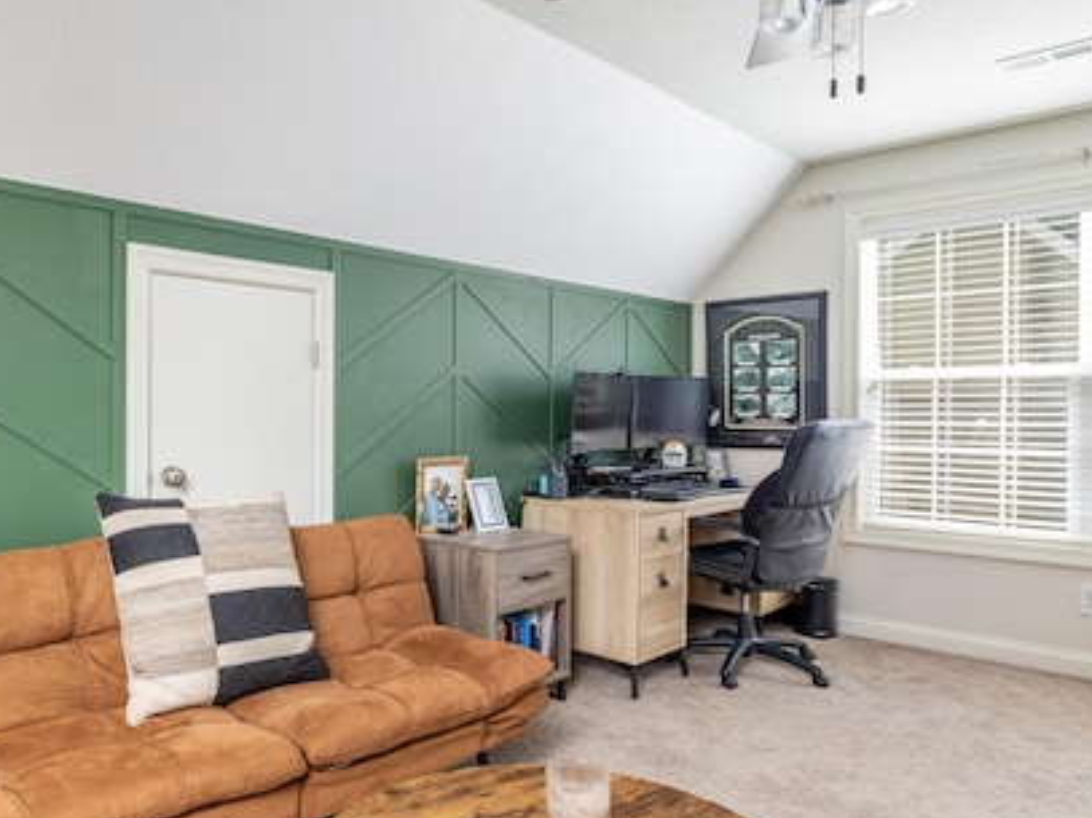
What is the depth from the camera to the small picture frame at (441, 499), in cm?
357.0
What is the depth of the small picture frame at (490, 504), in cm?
365.8
